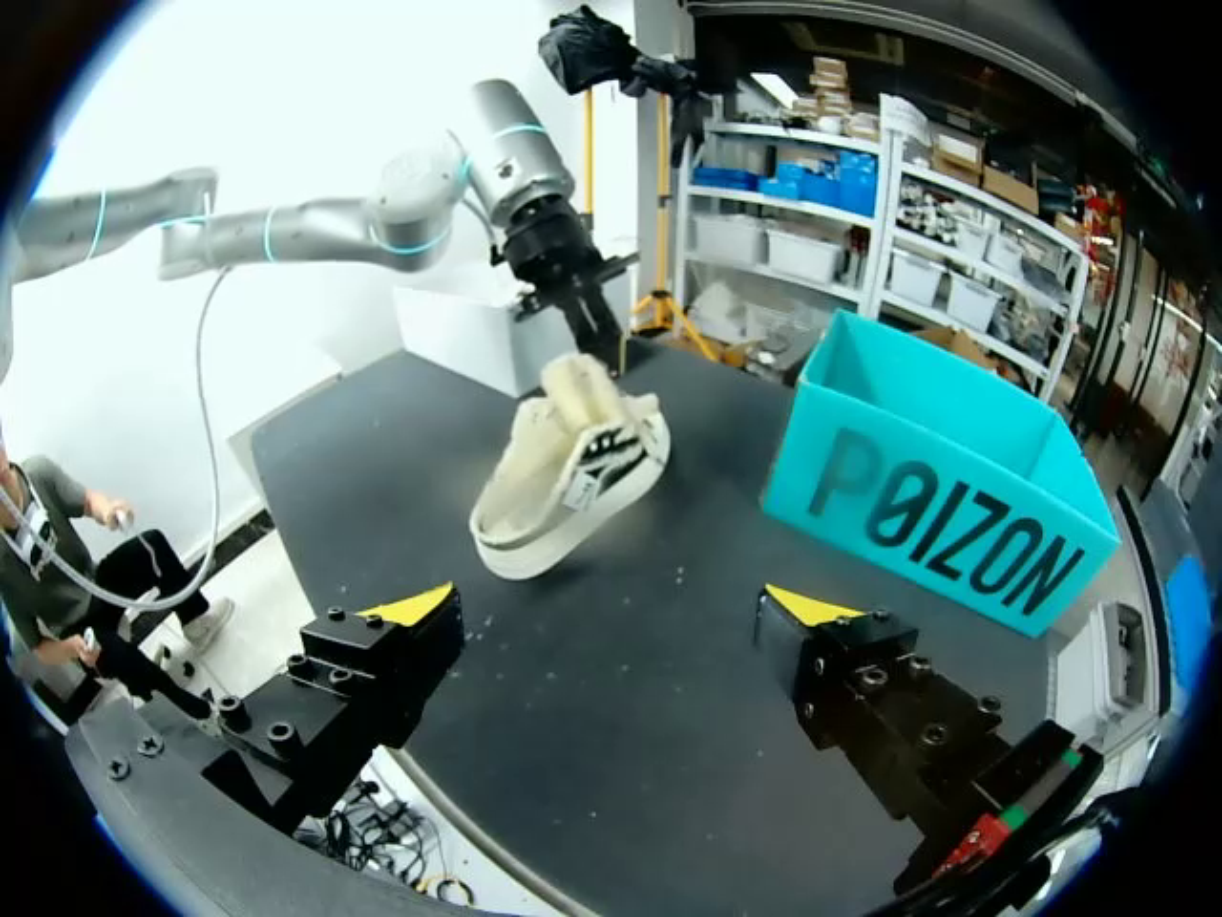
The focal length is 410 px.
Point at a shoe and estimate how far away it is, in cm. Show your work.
Location: (587, 449)
Endpoints: (506, 578), (619, 392)
Span in the image = √((619 − 506)² + (578 − 392)²) = 218 px
Real span ≈ 19.6 cm
Depth = focal length × real span ÷ span in the image = 410 × 19.6 ÷ 218 = 36.9 cm
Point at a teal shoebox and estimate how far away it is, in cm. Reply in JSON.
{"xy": [919, 463], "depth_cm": 26.4}
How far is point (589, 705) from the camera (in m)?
0.25
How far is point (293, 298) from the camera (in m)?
1.05
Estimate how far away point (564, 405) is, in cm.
38.2
